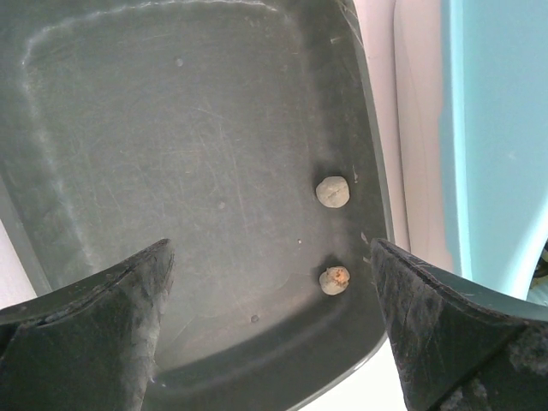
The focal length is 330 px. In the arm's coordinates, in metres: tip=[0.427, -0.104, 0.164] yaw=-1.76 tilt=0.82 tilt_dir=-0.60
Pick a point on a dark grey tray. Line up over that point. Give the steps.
Dark grey tray: at (189, 123)
Going straight down, the gripper lands at: (205, 206)
Error right in the image ≈ -0.011 m
Error up in the image ≈ 0.068 m
Image right, in the arm's axes = (cos(yaw), sin(yaw)) = (cos(-1.76), sin(-1.76)) = (-0.188, -0.982)
Image up, in the arm's axes = (-sin(yaw), cos(yaw)) = (0.982, -0.188)
Move = error right × image right + error up × image up = -0.011 × (-0.188, -0.982) + 0.068 × (0.982, -0.188) = (0.069, -0.002) m
New position = tip + move = (0.427, -0.104) + (0.069, -0.002) = (0.496, -0.106) m
Length of the move = √(0.069² + (-0.002)²) = 0.069 m
Lined up already (within 0.02 m)? 0.069 ≥ 0.02, so no
